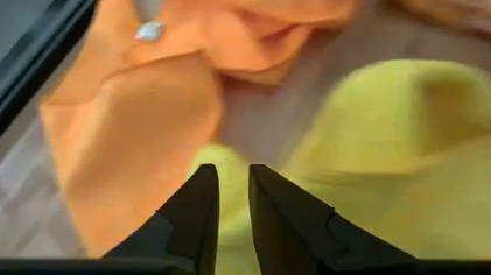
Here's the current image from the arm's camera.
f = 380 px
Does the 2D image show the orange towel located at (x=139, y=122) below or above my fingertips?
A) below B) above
B) above
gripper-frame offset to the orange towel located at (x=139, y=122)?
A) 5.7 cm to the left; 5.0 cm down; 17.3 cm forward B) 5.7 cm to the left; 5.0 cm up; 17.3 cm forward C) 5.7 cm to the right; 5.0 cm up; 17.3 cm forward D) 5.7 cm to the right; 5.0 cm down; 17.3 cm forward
A) 5.7 cm to the left; 5.0 cm down; 17.3 cm forward
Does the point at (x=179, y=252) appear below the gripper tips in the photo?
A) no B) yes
B) yes
